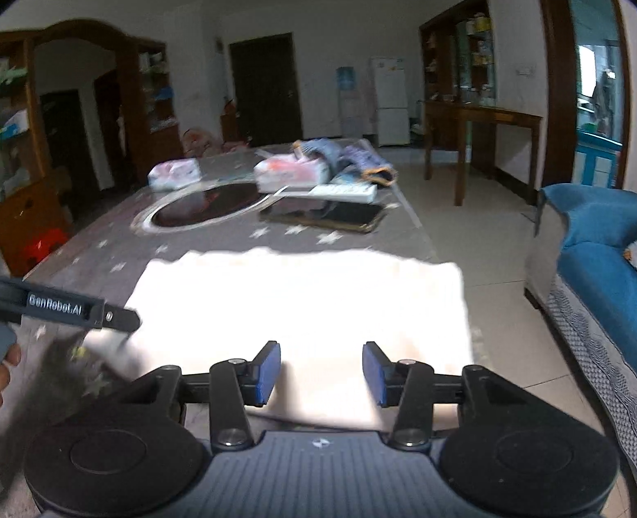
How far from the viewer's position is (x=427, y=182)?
265.2 cm

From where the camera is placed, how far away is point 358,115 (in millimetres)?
4366

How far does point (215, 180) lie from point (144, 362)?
1.911 feet

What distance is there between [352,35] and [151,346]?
5.05 m

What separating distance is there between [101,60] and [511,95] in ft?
17.58

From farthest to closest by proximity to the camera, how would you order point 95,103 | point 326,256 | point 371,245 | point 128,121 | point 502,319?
point 95,103, point 128,121, point 502,319, point 371,245, point 326,256

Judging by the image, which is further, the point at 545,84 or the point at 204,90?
the point at 204,90

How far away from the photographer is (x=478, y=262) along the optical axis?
56.83 inches

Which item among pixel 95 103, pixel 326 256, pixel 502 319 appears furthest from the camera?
pixel 95 103

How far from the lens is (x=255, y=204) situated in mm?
488

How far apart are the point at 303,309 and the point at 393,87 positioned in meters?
4.54

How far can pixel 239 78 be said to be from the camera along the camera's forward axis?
13.441 feet

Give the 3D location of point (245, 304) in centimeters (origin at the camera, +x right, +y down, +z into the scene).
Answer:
(-5.4, 3.3, 21.6)

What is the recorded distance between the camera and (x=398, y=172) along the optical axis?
3.03 meters

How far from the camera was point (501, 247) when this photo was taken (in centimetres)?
155.4

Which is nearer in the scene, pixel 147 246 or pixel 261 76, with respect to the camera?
pixel 147 246

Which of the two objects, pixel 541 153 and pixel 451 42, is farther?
pixel 451 42

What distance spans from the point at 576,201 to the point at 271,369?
1.19 metres

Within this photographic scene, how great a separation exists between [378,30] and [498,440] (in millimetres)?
5199

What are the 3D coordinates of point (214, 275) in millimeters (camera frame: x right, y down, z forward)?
(-89, 14, 250)

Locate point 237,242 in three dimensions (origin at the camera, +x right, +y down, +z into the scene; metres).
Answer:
(-0.098, -0.021, 0.361)

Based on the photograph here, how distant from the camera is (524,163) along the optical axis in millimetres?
2080

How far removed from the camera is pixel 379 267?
23.5 cm
